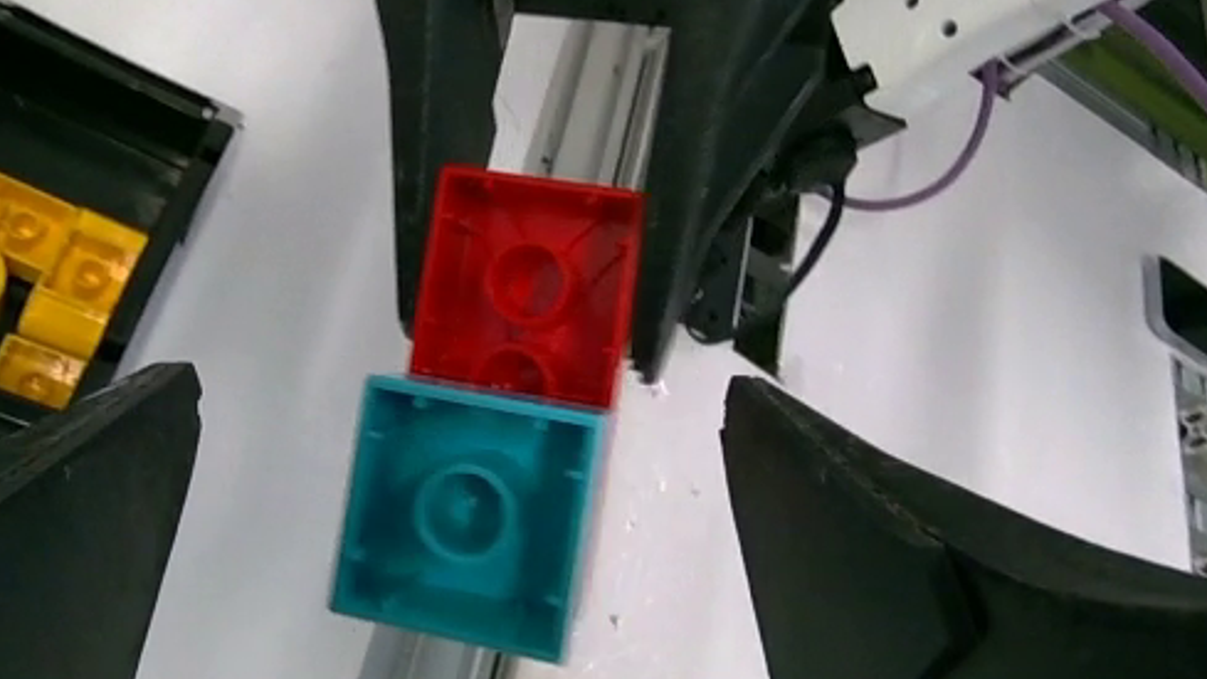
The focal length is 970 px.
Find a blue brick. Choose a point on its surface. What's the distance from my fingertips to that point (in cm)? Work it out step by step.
Where the fingertips would meet: pixel (454, 394), depth ≈ 14.9 cm
Blue brick: pixel (470, 504), depth ≈ 13.2 cm
Ahead = object depth - fingertip depth = 13.2 - 14.9 = -1.7 cm
Right of the fingertips ≈ 0.3 cm
Down from the fingertips ≈ 1.3 cm
Total distance = √(ahead² + right² + down²) = √((-1.7)² + 0.3² + 1.3²) = 2.2 cm
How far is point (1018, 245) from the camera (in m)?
0.737
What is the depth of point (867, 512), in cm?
9.2
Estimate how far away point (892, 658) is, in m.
0.087
